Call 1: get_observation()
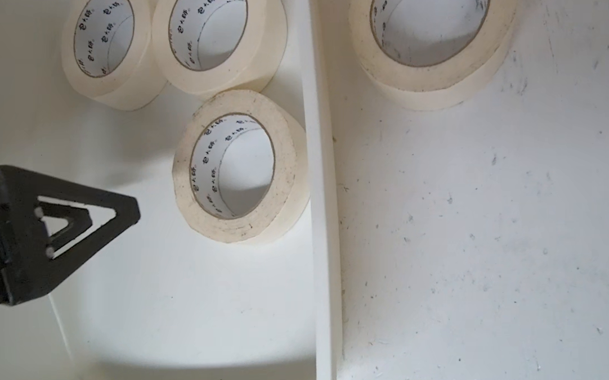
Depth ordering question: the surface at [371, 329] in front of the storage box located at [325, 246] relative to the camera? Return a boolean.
false
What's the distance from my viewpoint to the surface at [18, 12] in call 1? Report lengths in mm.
413
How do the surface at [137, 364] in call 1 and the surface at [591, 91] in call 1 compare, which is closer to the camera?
surface at [591, 91] in call 1
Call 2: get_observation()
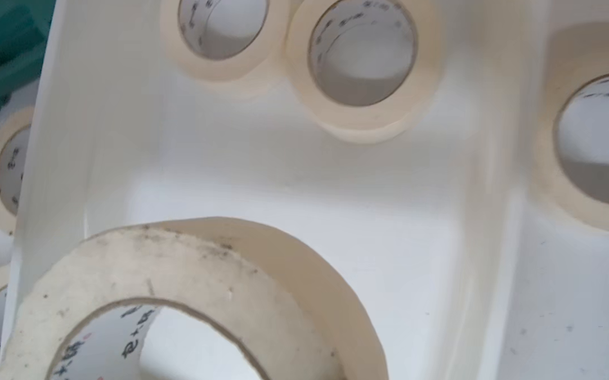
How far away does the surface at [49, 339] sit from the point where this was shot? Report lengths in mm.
101
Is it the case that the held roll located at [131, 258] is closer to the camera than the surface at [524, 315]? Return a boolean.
true
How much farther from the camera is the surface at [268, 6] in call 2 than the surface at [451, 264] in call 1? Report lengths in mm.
45
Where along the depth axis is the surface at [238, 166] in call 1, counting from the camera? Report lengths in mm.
355
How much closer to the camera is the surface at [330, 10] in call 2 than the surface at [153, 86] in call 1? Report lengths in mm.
94
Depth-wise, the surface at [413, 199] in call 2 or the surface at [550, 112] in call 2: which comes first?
surface at [550, 112] in call 2
